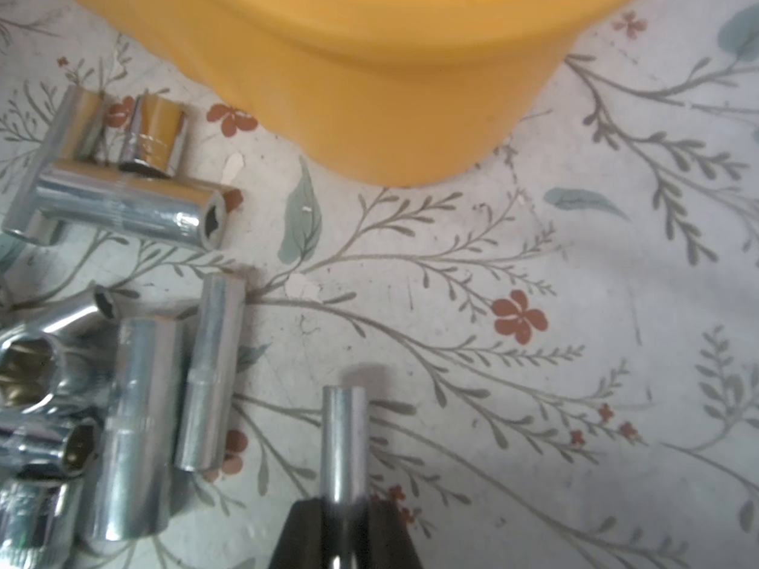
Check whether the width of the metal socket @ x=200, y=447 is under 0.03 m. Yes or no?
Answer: Yes
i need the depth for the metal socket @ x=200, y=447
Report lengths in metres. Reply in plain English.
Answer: Depth: 0.103 m.
